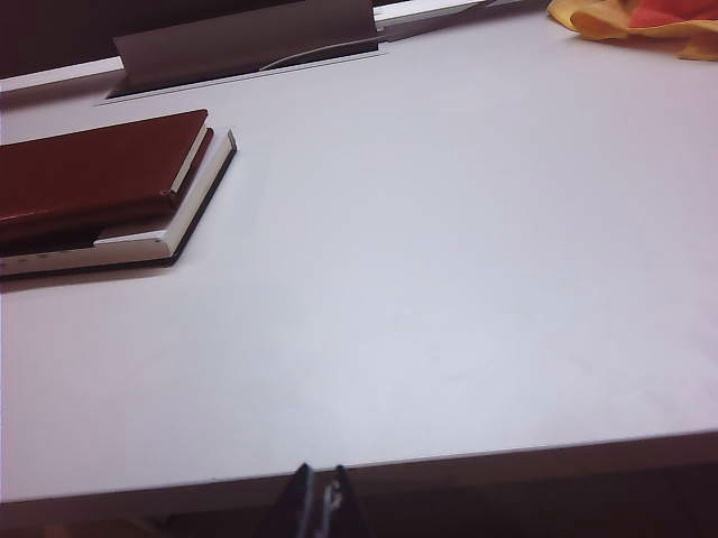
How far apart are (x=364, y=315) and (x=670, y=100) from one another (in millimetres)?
333

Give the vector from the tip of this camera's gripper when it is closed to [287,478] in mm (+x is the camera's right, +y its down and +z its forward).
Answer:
(-25, 56, 130)

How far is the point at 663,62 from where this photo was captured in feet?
1.595

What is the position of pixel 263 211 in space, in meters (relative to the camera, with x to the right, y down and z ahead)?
(-0.080, -0.044, 0.398)

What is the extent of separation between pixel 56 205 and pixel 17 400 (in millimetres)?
143

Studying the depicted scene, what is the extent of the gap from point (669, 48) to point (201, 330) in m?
0.518

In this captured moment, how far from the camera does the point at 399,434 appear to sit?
22.9cm

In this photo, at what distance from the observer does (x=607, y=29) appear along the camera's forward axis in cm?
54.4

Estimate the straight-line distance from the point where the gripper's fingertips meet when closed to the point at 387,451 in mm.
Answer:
136

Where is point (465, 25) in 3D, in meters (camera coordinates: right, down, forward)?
(0.131, -0.320, 0.677)

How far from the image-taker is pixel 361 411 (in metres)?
0.241

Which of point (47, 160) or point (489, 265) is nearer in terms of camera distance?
point (489, 265)

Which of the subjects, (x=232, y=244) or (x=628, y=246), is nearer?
(x=628, y=246)

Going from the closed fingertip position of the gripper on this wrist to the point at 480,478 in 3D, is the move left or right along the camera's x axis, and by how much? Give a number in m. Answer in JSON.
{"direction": "right", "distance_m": 0.058}

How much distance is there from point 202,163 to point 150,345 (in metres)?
0.186

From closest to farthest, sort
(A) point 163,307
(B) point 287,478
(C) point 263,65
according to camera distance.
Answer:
1. (B) point 287,478
2. (A) point 163,307
3. (C) point 263,65

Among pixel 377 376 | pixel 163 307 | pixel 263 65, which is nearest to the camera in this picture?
pixel 377 376

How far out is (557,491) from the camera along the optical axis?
0.218m

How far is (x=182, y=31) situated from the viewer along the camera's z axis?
0.711m

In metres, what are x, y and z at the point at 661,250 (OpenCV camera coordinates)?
(0.167, -0.010, 0.290)

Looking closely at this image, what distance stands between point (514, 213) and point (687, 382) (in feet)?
0.495

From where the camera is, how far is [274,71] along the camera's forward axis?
663 millimetres

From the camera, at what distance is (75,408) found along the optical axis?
0.898 ft

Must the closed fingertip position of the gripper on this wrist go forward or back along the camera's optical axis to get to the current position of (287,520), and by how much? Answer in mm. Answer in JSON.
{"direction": "back", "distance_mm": 18}

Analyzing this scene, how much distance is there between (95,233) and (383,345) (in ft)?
0.758

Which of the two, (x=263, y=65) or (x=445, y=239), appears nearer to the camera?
(x=445, y=239)

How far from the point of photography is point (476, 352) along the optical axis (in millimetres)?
257
